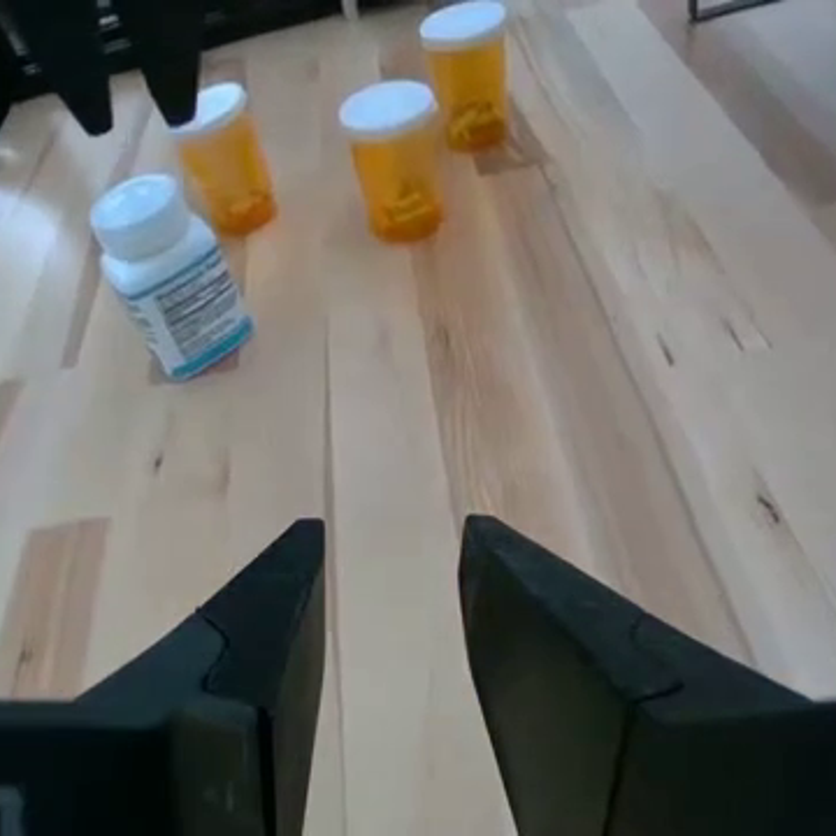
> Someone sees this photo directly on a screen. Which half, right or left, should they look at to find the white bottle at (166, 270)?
left
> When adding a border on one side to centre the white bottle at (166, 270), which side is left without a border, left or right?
right
